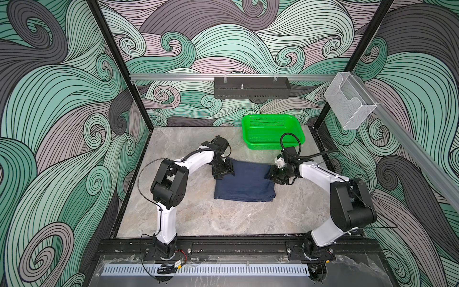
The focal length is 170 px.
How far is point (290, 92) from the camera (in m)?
0.918
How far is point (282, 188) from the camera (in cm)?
94.7
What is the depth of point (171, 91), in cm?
107.6
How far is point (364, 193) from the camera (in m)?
0.475
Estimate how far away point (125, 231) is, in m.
0.801
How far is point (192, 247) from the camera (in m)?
0.759
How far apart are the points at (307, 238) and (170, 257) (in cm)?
55.4
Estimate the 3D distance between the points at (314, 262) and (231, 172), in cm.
50.7
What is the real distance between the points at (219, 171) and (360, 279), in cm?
71.2
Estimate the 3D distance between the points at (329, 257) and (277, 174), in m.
0.392
